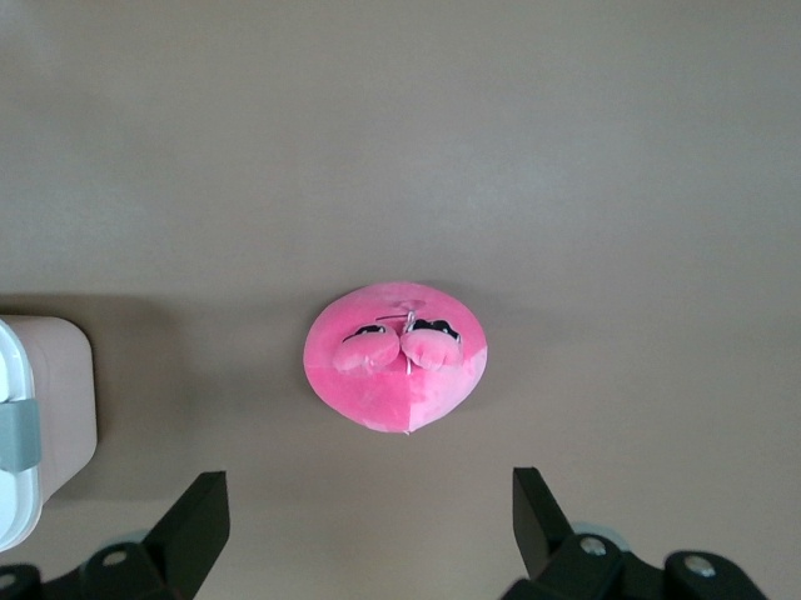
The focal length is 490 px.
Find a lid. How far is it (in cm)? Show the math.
Position in the image: (20, 446)
Edges: (20, 343), (20, 541)
Apparent span = 541 - 343 = 198 px
Actual span ~ 19.0 cm
Distance from the camera = focal length * actual span / apparent span = 490 * 19.0 / 198 = 47.0 cm
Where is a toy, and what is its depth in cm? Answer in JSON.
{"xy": [396, 350], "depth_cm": 40.8}
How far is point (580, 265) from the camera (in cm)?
56.5
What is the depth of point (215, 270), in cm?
57.1
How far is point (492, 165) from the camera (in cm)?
55.0
